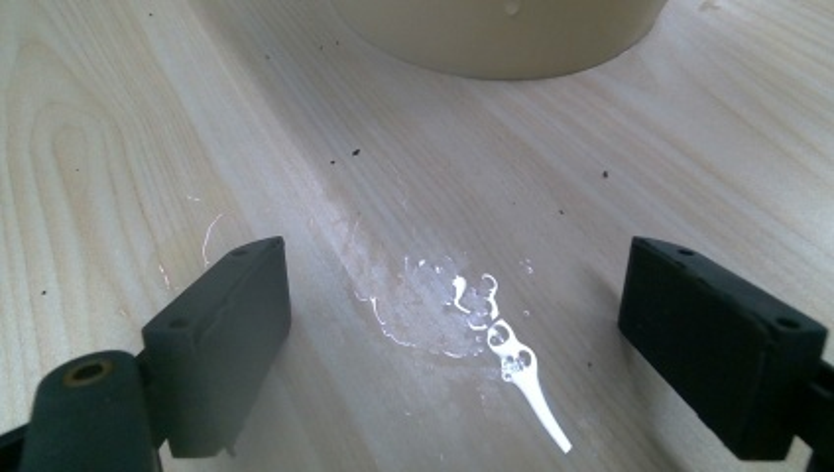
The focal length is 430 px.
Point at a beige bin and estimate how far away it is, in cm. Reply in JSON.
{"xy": [473, 38], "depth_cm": 12.9}
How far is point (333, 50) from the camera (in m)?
0.151
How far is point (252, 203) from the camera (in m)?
0.120
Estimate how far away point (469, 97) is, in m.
0.139
